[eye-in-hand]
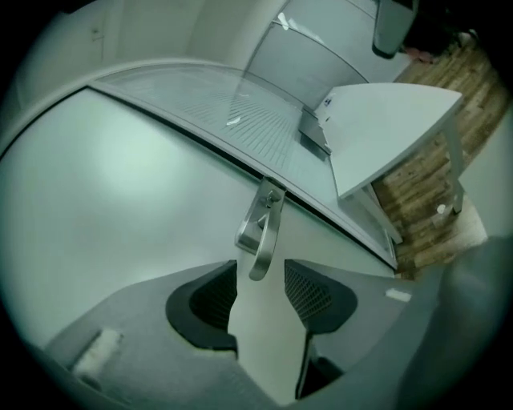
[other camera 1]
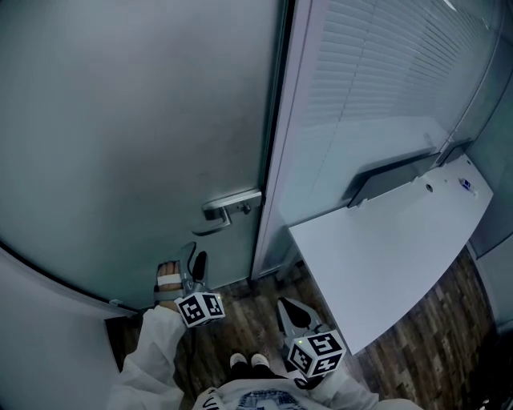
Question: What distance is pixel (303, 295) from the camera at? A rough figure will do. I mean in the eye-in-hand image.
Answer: 80 millimeters

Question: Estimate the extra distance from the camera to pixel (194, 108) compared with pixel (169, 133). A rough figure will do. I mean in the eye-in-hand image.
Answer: 84 millimeters

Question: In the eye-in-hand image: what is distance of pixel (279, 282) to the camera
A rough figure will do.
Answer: 201 millimeters

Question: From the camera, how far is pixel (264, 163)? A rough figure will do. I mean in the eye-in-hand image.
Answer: 312 millimeters

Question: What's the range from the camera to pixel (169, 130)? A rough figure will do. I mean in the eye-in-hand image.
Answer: 263 millimeters

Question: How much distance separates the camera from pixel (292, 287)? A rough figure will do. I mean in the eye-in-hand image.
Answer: 98 millimeters

